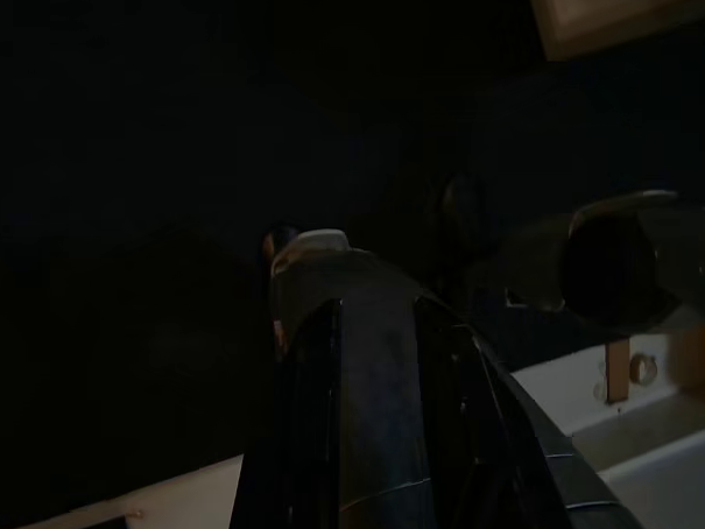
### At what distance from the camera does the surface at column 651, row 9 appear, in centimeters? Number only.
47.0

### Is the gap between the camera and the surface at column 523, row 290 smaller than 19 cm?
nope

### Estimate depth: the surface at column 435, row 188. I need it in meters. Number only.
0.642

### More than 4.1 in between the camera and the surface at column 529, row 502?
nope

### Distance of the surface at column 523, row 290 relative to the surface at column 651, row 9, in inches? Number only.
12.1

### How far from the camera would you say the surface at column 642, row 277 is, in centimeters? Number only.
32.4

